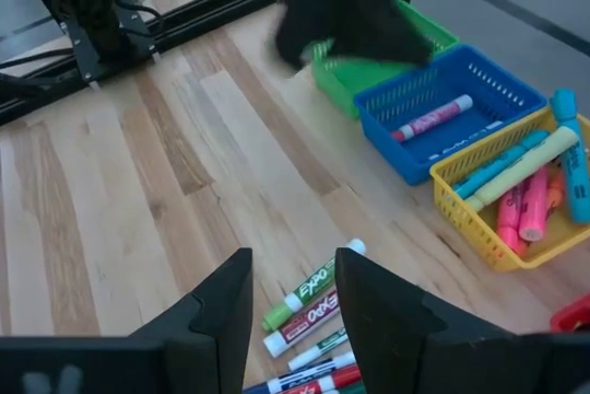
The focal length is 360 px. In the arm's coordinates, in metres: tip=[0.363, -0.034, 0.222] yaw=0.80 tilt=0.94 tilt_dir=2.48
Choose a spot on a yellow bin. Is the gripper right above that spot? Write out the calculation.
Yellow bin: pixel (526, 180)
Spot straight below the gripper: (311, 365)
Error right in the picture ≈ 0.215 m
Error up in the picture ≈ 0.155 m
Picture right, in the arm's axes = (cos(yaw), sin(yaw)) = (cos(0.80), sin(0.80)) = (0.697, 0.717)
Picture up, in the arm's axes = (-sin(yaw), cos(yaw)) = (-0.717, 0.697)
Move = error right × picture right + error up × picture up = 0.215 × (0.697, 0.717) + 0.155 × (-0.717, 0.697) = (0.039, 0.262) m
New position = tip + move = (0.363, -0.034) + (0.039, 0.262) = (0.402, 0.228) m
Distance to move = √(0.039² + 0.262²) = 0.265 m
Lined up (within 0.02 m)? 0.265 ≥ 0.02, so no
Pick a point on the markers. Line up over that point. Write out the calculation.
Markers: pixel (311, 317)
Spot straight below the gripper: (311, 365)
Error right in the picture ≈ 0.003 m
Error up in the picture ≈ 0.037 m
Picture right, in the arm's axes = (cos(yaw), sin(yaw)) = (cos(0.80), sin(0.80)) = (0.697, 0.717)
Picture up, in the arm's axes = (-sin(yaw), cos(yaw)) = (-0.717, 0.697)
Move = error right × picture right + error up × picture up = 0.003 × (0.697, 0.717) + 0.037 × (-0.717, 0.697) = (-0.024, 0.028) m
New position = tip + move = (0.363, -0.034) + (-0.024, 0.028) = (0.339, -0.006) m
Distance to move = √((-0.024)² + 0.028²) = 0.037 m
Lined up to begin with (within 0.02 m)? 0.037 ≥ 0.02, so no
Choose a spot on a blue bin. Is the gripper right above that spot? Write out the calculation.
Blue bin: pixel (431, 118)
Spot straight below the gripper: (311, 365)
Error right in the picture ≈ 0.153 m
Error up in the picture ≈ 0.252 m
Picture right, in the arm's axes = (cos(yaw), sin(yaw)) = (cos(0.80), sin(0.80)) = (0.697, 0.717)
Picture up, in the arm's axes = (-sin(yaw), cos(yaw)) = (-0.717, 0.697)
Move = error right × picture right + error up × picture up = 0.153 × (0.697, 0.717) + 0.252 × (-0.717, 0.697) = (-0.074, 0.285) m
New position = tip + move = (0.363, -0.034) + (-0.074, 0.285) = (0.289, 0.251) m
Distance to move = √((-0.074)² + 0.285²) = 0.294 m
Lined up (within 0.02 m)? 0.294 ≥ 0.02, so no
